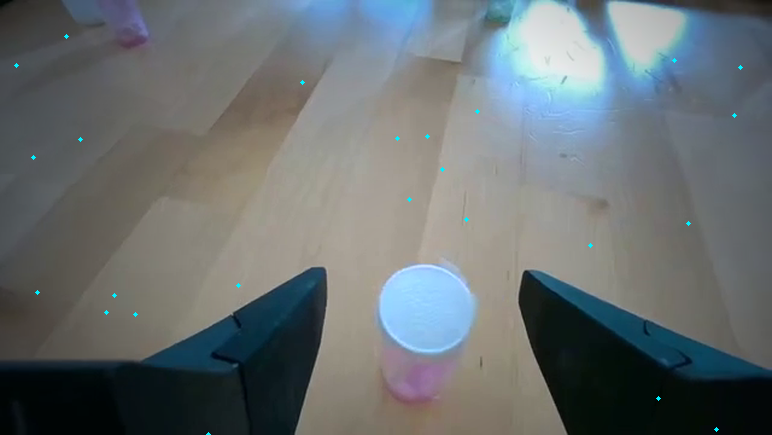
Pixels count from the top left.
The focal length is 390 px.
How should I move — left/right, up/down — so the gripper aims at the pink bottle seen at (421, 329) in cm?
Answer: left by 0.2 cm; down by 0.6 cm
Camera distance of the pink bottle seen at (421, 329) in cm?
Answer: 10.2 cm
